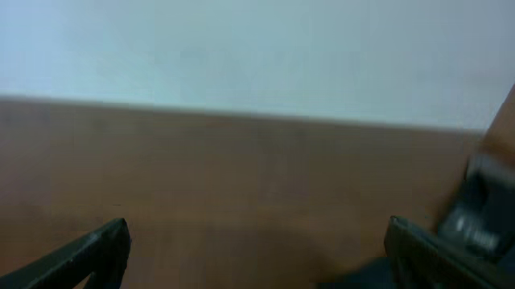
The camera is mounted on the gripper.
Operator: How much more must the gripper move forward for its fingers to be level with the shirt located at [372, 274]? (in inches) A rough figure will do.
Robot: 5 in from the fingertips.
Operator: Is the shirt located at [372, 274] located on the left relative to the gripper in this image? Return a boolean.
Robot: False
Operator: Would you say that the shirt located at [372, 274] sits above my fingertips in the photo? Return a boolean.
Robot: False.
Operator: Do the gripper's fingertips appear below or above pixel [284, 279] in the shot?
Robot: In the shot, the gripper's fingertips are above pixel [284, 279].
